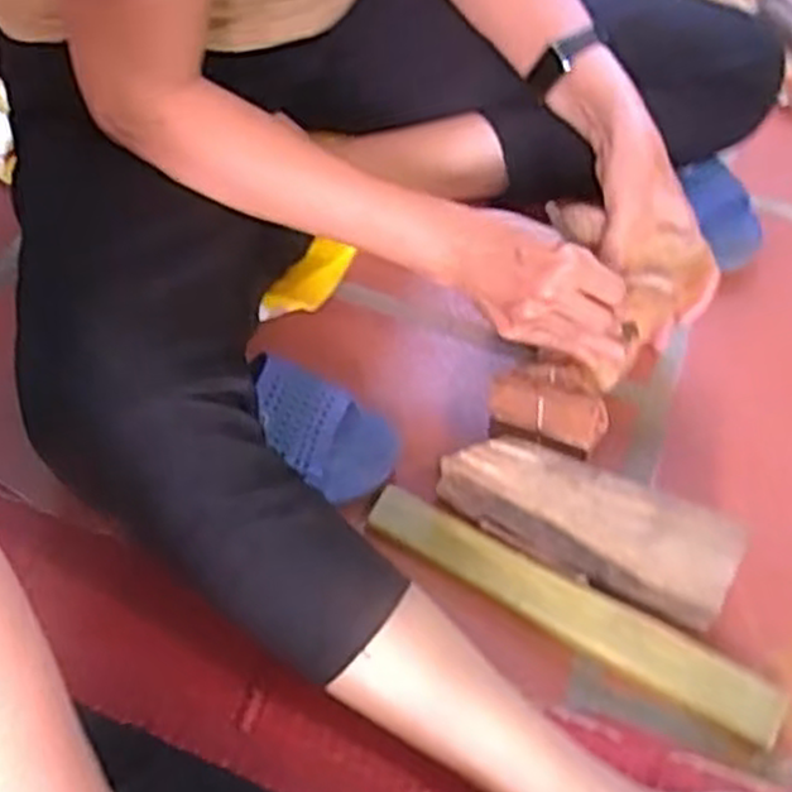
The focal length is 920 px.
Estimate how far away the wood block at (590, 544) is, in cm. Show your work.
Edges: (442, 458), (729, 593)
Actual span ≈ 21.0 cm
Span in the image = √((729 - 442)² + (593 - 458)²) = 317 px
Distance from the camera = focal length × actual span / span in the image = 920 × 21.0 / 317 = 60.9 cm
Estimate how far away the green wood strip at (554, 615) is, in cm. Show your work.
Edges: (370, 508), (782, 726)
Actual span ≈ 30.5 cm
Span in the image = √((782 - 370)² + (726 - 508)²) = 466 px
Distance from the camera = focal length × actual span / span in the image = 920 × 30.5 / 466 = 60.2 cm
